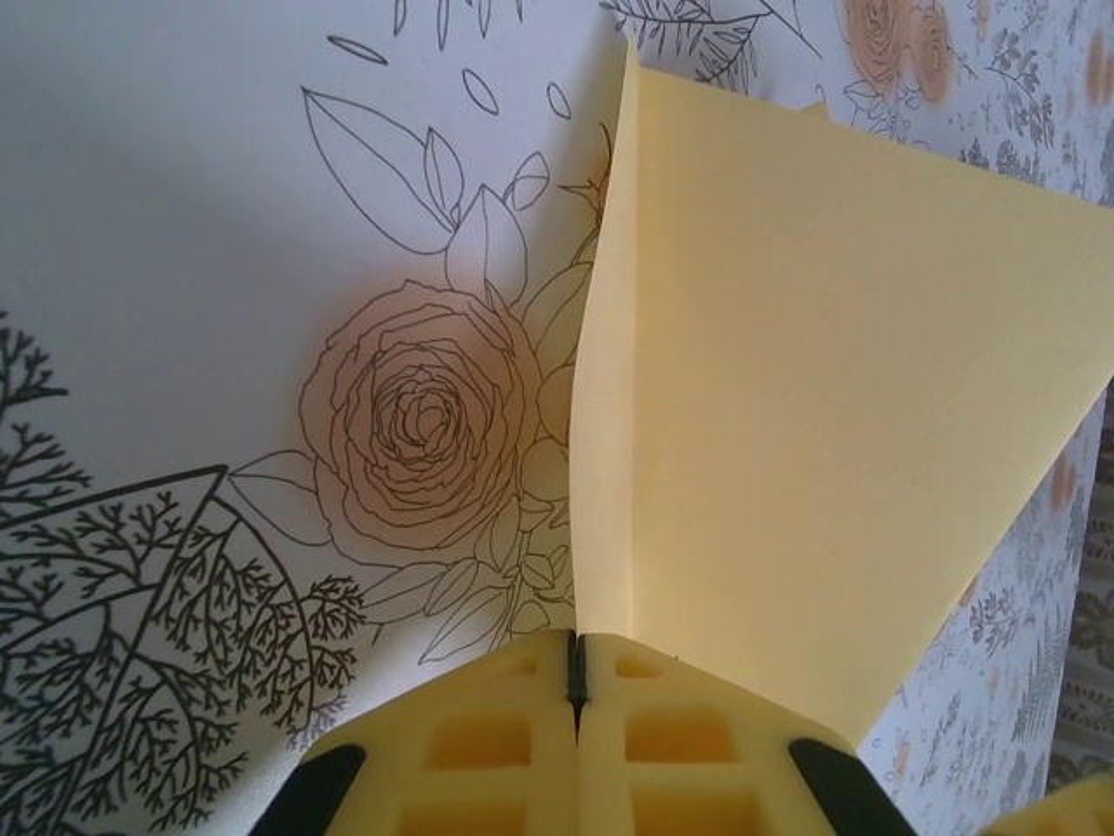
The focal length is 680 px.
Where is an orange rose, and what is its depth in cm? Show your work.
Position in the image: (420, 396)
Endpoints: (376, 298), (467, 534)
Span in the image = √((467 − 376)² + (534 − 298)²) = 253 px
Actual span ≈ 3.8 cm
Depth = focal length × actual span / span in the image = 680 × 3.8 / 253 = 10.2 cm
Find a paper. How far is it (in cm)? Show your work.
Position in the image: (841, 422)
Endpoints: (593, 351), (1031, 491)
Span in the image = √((1031 − 593)² + (491 − 351)²) = 460 px
Actual span ≈ 7.6 cm
Depth = focal length × actual span / span in the image = 680 × 7.6 / 460 = 11.2 cm
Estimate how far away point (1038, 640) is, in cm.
43.9
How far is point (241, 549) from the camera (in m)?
0.082
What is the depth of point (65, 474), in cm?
6.9
